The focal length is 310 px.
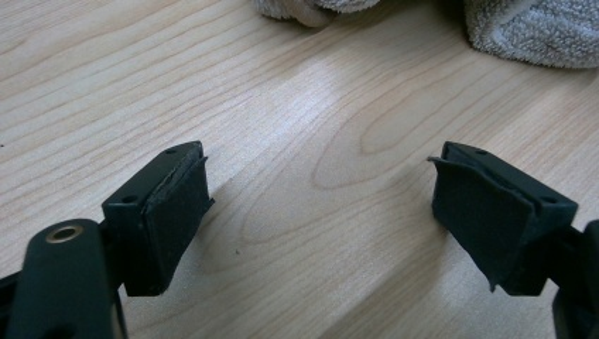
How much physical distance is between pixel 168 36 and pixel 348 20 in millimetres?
80

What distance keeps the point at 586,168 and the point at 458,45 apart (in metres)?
0.068

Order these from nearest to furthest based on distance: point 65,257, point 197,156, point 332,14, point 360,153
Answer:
point 65,257
point 197,156
point 360,153
point 332,14

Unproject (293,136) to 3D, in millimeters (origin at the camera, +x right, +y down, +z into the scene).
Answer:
(-2, -12, 113)

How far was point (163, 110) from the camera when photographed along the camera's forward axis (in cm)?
11.8

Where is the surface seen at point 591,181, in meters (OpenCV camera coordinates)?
(0.102, 0.004, 0.107)

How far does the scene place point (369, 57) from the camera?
0.426 ft

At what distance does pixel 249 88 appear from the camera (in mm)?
122

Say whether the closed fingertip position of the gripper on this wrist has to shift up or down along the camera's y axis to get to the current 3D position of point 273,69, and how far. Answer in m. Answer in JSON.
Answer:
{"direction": "up", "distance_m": 0.043}

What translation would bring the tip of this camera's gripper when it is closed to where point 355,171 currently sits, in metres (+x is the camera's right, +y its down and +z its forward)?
(0.010, -0.001, -0.004)

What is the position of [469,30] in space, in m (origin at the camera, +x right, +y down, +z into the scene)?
(0.072, -0.059, 0.128)

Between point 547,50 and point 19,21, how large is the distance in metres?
0.224

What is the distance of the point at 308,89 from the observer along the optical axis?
4.81 inches

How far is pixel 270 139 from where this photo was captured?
112 millimetres

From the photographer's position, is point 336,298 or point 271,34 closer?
point 336,298

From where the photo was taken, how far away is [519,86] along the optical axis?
0.406ft

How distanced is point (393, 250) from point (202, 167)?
6.3 centimetres

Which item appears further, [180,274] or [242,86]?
[242,86]

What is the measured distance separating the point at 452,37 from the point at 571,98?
52 millimetres

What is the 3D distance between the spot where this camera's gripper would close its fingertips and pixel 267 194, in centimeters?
2.3

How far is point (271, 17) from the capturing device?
0.139 metres

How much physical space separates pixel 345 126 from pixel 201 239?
0.064 meters

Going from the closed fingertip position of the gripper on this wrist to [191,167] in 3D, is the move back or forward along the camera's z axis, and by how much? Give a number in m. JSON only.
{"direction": "back", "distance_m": 0.030}

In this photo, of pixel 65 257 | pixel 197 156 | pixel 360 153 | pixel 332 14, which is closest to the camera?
pixel 65 257

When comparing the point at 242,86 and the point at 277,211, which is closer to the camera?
the point at 277,211

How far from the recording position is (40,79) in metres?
0.123

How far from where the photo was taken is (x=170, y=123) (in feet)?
0.378
